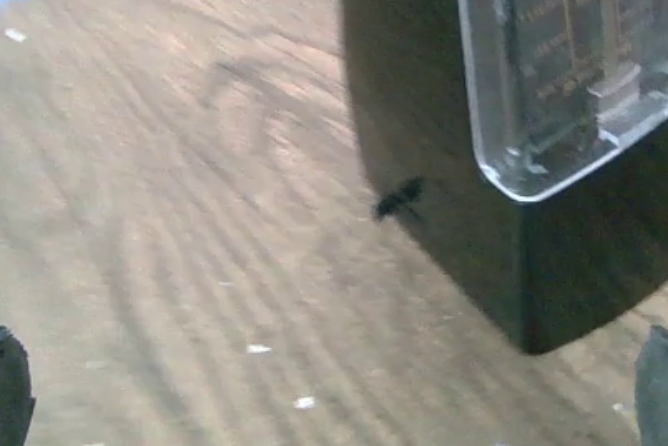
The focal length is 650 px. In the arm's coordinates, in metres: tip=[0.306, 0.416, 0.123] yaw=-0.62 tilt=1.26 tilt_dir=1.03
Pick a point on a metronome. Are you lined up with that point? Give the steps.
Metronome: at (537, 2)
Going straight down, the gripper lands: below the image
Offset right in the image ≈ 0.047 m
Offset up in the image ≈ 0.080 m
Image right, in the arm's axes = (cos(yaw), sin(yaw)) = (cos(-0.62), sin(-0.62)) = (0.814, -0.581)
Image up, in the arm's axes = (-sin(yaw), cos(yaw)) = (0.581, 0.814)
Move = offset right · image right + offset up · image up = 0.047 · (0.814, -0.581) + 0.080 · (0.581, 0.814) = (0.085, 0.038) m
New position = tip + move = (0.306, 0.416) + (0.085, 0.038) = (0.391, 0.454) m
Distance to move = √(0.085² + 0.038²) = 0.093 m
Lined up (within 0.02 m)? 0.093 ≥ 0.02, so no
